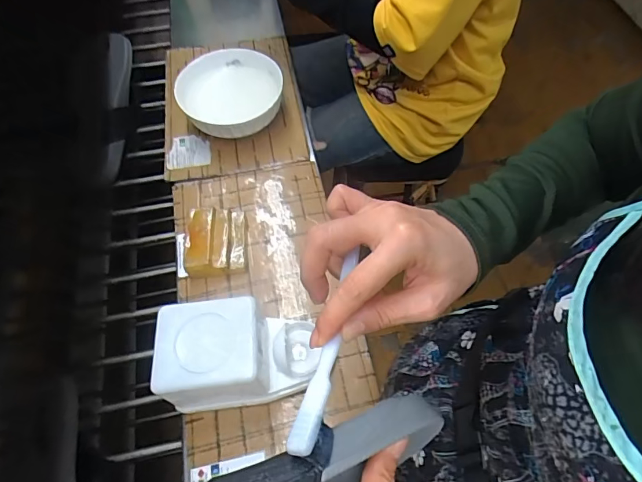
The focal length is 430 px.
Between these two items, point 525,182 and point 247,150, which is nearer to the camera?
point 525,182

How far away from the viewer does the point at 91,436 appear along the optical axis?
829 mm

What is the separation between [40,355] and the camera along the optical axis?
1.047m

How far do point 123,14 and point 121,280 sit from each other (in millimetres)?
637

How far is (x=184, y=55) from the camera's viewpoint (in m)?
0.918

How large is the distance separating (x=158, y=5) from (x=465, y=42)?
31.57 inches

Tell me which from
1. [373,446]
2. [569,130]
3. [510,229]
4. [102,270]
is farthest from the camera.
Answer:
[102,270]

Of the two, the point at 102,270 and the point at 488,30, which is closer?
the point at 488,30

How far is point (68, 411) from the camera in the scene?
52.7 centimetres

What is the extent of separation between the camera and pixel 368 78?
84.6 cm

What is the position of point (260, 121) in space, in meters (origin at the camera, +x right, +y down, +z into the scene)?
(-0.098, -0.197, 0.713)

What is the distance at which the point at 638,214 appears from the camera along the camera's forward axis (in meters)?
0.215

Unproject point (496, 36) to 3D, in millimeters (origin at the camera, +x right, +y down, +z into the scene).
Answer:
(321, -373, 768)

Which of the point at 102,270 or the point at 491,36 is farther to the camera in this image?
the point at 102,270

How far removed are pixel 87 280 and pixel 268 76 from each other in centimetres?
65.4

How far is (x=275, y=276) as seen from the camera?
615mm

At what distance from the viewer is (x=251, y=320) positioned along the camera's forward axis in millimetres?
468

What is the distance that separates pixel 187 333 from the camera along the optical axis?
47.0 centimetres

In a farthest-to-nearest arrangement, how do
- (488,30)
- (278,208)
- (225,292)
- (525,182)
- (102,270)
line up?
(102,270), (488,30), (278,208), (225,292), (525,182)

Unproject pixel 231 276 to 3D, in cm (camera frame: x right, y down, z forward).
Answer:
(-12.6, 5.0, 61.7)

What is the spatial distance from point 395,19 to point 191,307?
491 mm

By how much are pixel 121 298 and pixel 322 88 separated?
0.659m

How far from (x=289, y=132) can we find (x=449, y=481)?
1.961ft
